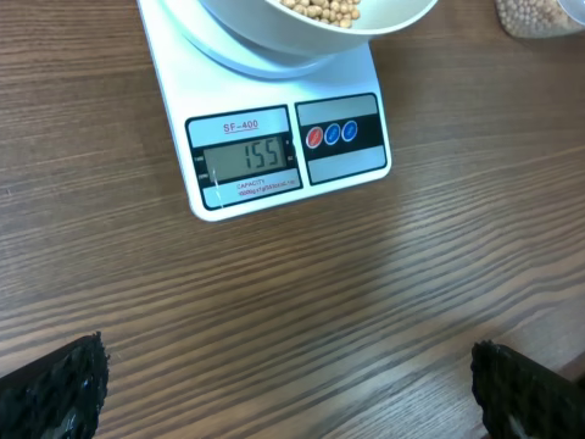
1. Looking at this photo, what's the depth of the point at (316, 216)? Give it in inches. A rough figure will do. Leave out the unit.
11
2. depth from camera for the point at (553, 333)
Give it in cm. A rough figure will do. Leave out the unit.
38
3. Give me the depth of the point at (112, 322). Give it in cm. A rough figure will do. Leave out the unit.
23
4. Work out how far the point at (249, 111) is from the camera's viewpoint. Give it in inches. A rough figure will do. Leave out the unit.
10
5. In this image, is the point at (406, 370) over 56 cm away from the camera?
no
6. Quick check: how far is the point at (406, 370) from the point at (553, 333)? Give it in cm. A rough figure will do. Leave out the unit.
18
